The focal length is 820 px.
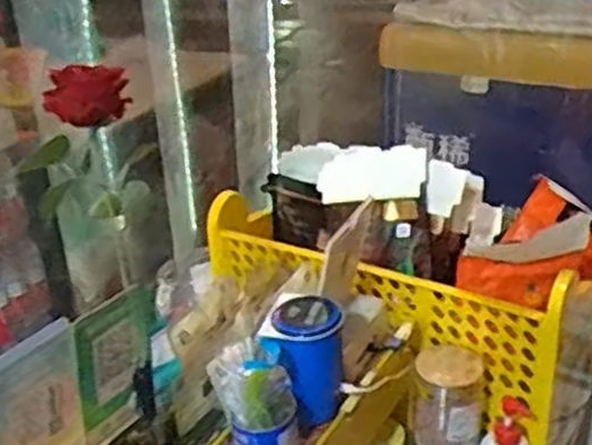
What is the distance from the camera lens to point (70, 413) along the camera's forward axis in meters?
0.69

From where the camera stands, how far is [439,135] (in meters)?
1.60

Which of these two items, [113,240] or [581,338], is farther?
[113,240]

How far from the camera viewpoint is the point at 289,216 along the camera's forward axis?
1.16 m

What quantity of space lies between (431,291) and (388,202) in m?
0.12

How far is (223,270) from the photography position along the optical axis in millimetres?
1088

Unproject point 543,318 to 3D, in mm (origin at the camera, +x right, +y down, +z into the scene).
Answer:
(270, 104, 889)

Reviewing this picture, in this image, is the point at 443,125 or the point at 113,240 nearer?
the point at 443,125

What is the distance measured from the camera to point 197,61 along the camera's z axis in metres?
2.13

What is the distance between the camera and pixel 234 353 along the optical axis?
79.7cm

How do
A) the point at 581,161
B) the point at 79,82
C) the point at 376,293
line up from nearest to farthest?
1. the point at 79,82
2. the point at 376,293
3. the point at 581,161

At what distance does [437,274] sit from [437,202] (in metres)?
0.10

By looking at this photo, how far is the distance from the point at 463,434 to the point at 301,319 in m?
0.27

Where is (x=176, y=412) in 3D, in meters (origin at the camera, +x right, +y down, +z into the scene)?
(-0.124, 0.197, 0.852)

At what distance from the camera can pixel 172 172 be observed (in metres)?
1.77

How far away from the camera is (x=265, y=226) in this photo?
117.2 centimetres

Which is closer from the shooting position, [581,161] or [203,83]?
[581,161]

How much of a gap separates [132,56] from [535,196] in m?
1.36

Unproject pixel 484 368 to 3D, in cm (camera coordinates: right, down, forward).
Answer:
(21.9, 16.9, 94.5)

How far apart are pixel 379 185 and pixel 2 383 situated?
55.5 cm

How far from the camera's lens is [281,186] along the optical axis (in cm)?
113.0

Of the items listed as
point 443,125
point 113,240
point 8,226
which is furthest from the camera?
point 113,240

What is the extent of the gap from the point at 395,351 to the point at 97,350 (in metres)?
0.36
